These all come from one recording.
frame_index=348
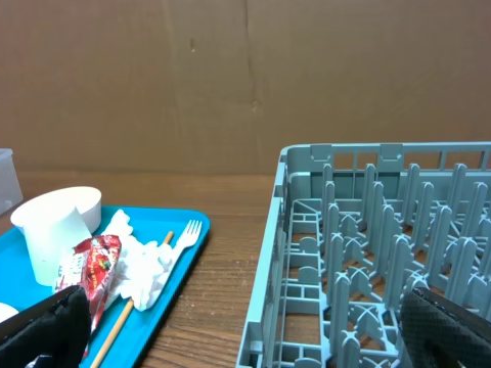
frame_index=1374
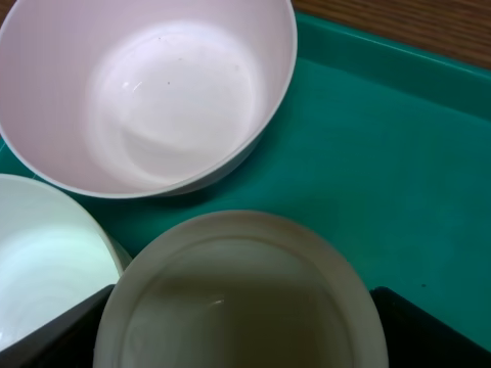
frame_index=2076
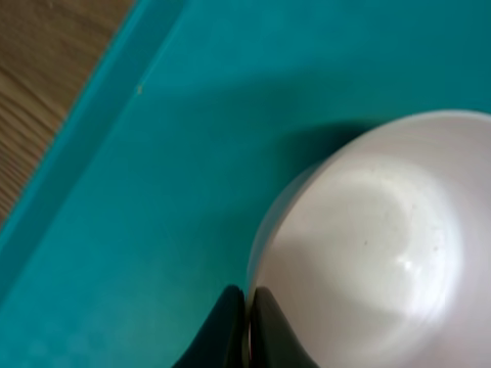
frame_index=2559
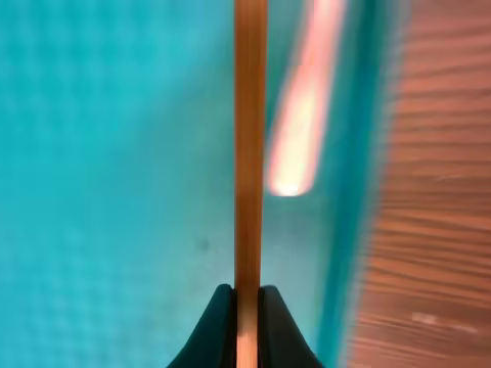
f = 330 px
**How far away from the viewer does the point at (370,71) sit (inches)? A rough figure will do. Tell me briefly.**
Close to 6 inches.

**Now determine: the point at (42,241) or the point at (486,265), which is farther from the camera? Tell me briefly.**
The point at (42,241), by depth.

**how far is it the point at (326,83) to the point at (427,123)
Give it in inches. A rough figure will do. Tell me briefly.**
Somewhere around 2 inches.

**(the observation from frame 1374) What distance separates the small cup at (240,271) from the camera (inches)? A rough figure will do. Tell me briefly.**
About 3 inches.

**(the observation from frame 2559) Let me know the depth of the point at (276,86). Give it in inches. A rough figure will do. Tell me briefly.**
The camera is 7 inches from the point at (276,86).

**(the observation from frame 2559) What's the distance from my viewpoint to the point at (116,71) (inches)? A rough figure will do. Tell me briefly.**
7 inches or so.

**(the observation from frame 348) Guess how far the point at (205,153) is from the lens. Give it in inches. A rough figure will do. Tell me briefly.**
It's about 26 inches away.

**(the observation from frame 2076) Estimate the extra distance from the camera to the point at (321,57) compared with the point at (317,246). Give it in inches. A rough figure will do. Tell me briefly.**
About 1 inch further away.

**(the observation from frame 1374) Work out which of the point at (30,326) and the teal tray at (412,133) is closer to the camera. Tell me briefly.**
The point at (30,326) is nearer.

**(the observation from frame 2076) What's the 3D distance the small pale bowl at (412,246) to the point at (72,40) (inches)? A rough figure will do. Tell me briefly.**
Looks like 8 inches.

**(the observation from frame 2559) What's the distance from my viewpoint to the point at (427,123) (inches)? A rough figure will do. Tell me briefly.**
The point at (427,123) sits about 7 inches away.

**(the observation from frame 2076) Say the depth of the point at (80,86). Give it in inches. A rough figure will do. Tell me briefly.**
The camera is 7 inches from the point at (80,86).

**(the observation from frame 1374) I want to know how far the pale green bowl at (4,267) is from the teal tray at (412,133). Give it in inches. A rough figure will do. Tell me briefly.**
Around 7 inches.

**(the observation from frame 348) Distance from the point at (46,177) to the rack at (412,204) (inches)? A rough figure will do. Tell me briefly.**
I get 28 inches.

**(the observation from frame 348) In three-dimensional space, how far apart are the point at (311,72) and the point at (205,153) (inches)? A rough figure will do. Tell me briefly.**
Just about 10 inches.

